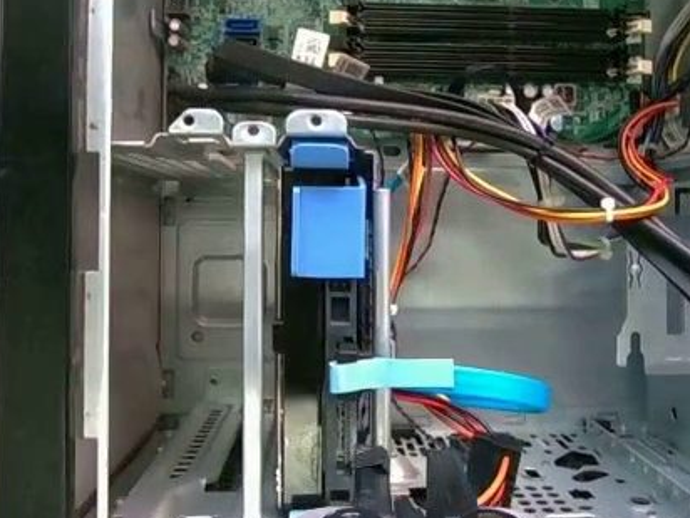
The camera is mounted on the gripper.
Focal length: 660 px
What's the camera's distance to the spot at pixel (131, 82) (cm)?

Roughly 26.7 centimetres

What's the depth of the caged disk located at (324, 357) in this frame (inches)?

Roughly 7.7 inches

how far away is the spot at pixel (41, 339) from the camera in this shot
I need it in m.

Roughly 0.173 metres

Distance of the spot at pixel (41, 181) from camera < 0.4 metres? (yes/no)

Yes

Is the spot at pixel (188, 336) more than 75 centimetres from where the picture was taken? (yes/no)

No

